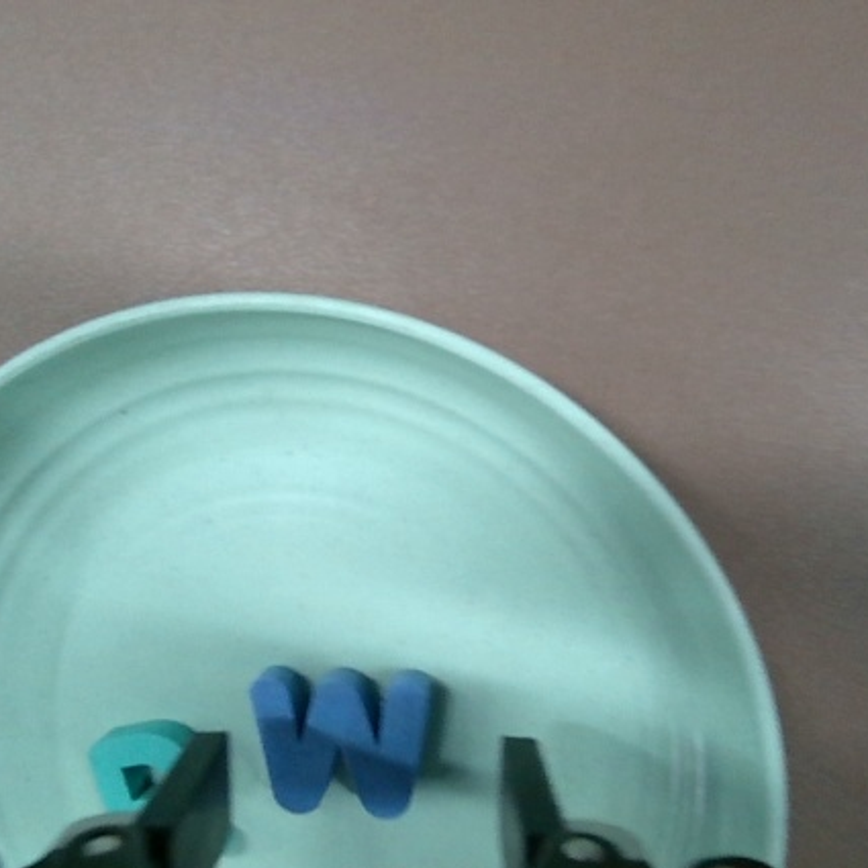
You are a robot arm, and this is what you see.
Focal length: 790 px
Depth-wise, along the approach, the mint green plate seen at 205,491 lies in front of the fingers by 16 mm.
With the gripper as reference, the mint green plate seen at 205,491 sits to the left.
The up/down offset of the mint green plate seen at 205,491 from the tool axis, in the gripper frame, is 63 mm up.
